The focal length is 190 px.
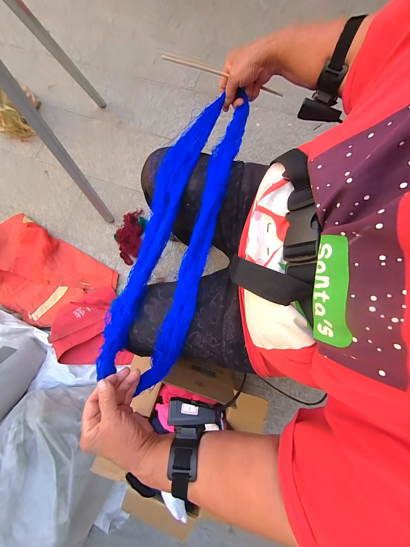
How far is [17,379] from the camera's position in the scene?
0.632 meters

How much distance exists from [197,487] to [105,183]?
106.2 centimetres

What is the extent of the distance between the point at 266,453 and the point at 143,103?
134.7 cm

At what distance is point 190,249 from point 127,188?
73.7cm

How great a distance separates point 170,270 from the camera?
0.825 metres

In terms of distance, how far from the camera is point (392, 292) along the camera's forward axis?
0.124 m

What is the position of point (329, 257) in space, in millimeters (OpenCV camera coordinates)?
(103, -13, 159)

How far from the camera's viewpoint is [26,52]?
41.99 inches

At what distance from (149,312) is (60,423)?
0.505 m

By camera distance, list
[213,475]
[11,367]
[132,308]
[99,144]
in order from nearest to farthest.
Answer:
[213,475] < [132,308] < [11,367] < [99,144]

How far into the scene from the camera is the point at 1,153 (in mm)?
936

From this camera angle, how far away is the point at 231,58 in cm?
36.0

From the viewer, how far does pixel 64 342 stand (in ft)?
2.229

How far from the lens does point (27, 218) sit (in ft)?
2.732

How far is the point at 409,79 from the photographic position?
0.143m

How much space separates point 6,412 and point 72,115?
4.252 feet

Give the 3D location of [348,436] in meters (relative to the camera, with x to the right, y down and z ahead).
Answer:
(0.113, 0.129, 0.153)

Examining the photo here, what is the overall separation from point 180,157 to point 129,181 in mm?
650

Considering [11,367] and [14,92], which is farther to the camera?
[11,367]

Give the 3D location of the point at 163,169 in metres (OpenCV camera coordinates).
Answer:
(-0.077, -0.195, 0.361)

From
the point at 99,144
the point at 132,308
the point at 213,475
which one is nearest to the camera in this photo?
the point at 213,475

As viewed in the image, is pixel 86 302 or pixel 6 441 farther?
pixel 86 302

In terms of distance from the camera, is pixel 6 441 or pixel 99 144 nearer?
pixel 6 441
